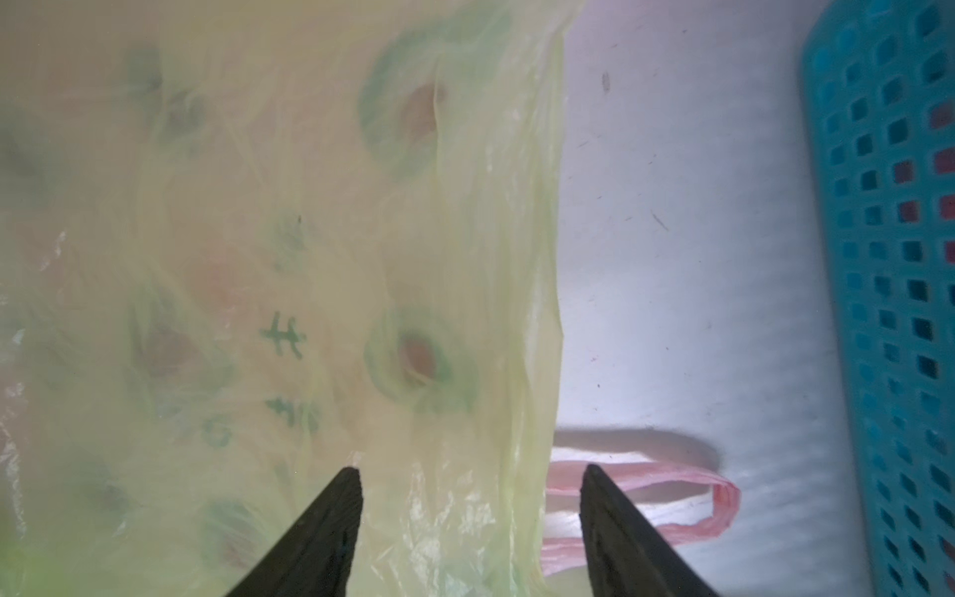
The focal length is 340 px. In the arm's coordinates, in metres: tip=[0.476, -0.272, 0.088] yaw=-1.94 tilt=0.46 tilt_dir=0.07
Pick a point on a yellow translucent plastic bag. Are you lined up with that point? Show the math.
Yellow translucent plastic bag: pixel (258, 258)
Where the gripper would land: (502, 396)
Offset right in the picture ≈ -0.107 m
Offset up in the picture ≈ 0.063 m
Picture right, in the arm's axes = (cos(yaw), sin(yaw)) = (cos(-1.94), sin(-1.94)) = (-0.361, -0.933)
Picture up, in the arm's axes = (-sin(yaw), cos(yaw)) = (0.933, -0.361)
Move = offset right × picture right + offset up × picture up = -0.107 × (-0.361, -0.933) + 0.063 × (0.933, -0.361) = (0.097, 0.077) m
Goal = tip + move = (0.476, -0.272) + (0.097, 0.077) = (0.573, -0.195) m
Distance to move = √(0.097² + 0.077²) = 0.124 m
Lined up (within 0.02 m)? 0.124 ≥ 0.02, so no
